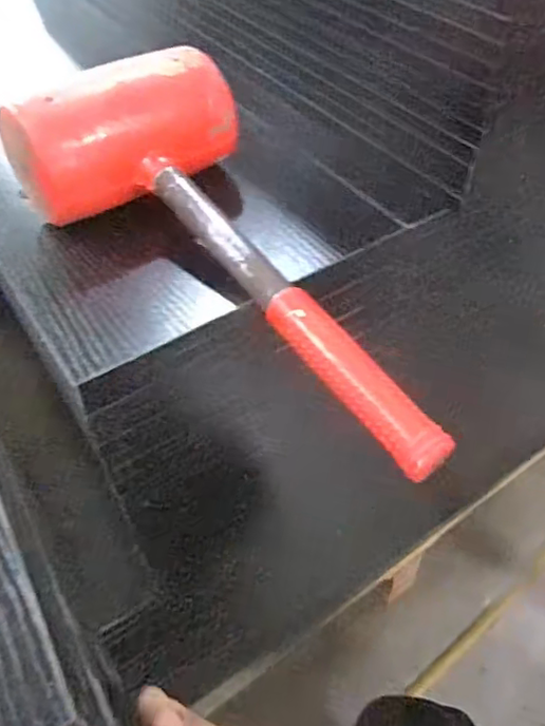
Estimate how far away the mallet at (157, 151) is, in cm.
35.5
